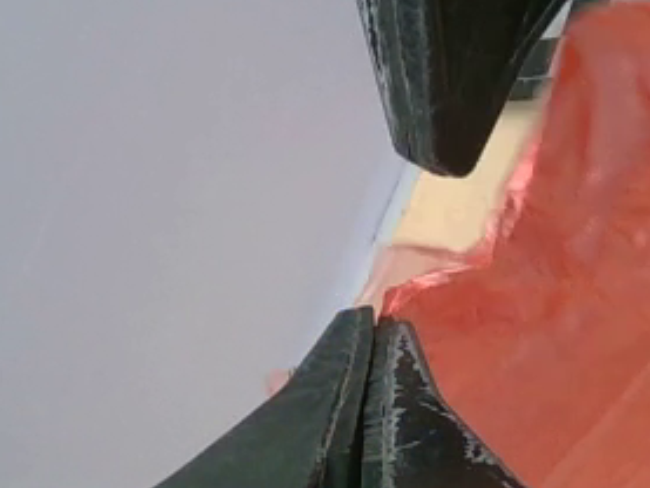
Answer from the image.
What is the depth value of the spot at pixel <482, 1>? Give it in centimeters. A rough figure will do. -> 16
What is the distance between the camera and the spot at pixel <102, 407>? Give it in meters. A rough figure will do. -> 0.65
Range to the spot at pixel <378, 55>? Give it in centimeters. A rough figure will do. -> 17
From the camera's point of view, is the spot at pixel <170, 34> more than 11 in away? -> Yes.
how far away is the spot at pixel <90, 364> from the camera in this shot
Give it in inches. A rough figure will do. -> 25
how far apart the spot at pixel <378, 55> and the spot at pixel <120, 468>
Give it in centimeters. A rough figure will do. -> 55
